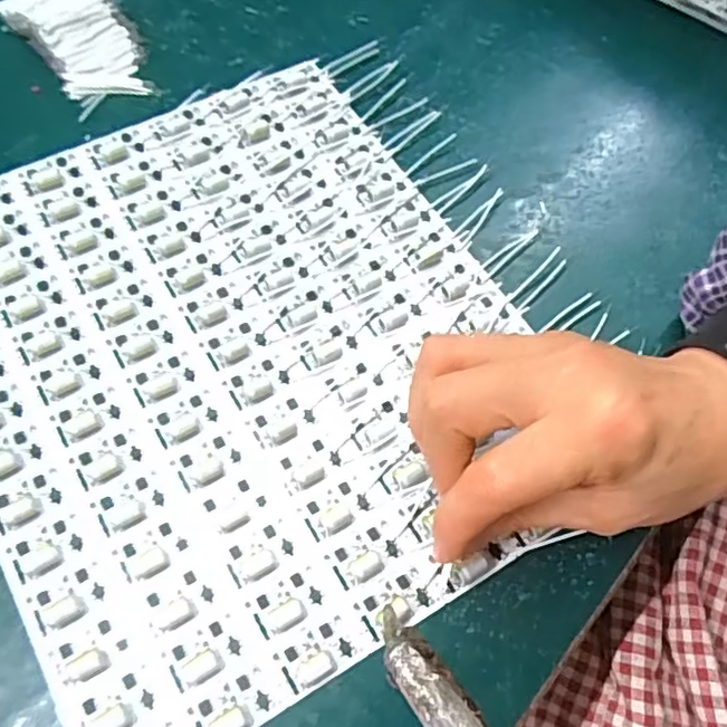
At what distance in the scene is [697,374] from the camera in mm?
237

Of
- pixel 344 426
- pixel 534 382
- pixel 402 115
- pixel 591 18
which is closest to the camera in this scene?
pixel 534 382

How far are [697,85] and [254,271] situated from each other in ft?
0.92

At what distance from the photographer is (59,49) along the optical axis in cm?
38.9

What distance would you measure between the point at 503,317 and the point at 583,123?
0.452 ft

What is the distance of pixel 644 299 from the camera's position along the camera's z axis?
0.33 metres

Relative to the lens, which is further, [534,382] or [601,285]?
[601,285]

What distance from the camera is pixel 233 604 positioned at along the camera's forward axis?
25.4cm

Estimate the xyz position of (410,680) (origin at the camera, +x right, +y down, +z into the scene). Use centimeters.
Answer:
(1.3, 8.9, 18.2)

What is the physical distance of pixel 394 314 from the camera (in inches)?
12.47

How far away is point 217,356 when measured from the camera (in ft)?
1.00

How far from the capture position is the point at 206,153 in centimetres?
36.2

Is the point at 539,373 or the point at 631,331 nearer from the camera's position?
the point at 539,373

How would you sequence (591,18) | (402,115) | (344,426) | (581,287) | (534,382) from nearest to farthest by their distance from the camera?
(534,382) → (344,426) → (581,287) → (402,115) → (591,18)

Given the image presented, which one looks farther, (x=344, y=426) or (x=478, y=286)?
(x=478, y=286)

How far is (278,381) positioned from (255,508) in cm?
5.8

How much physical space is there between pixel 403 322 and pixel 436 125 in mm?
130

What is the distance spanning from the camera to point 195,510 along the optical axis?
272 millimetres

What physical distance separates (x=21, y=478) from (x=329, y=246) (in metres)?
0.17

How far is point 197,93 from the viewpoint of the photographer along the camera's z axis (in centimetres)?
38.4

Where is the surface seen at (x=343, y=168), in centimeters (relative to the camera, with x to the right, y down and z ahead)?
(-1.0, -10.1, 36.1)

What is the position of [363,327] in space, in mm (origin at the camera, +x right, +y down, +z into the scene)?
(0, -16, 314)

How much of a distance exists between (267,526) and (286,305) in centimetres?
10.5
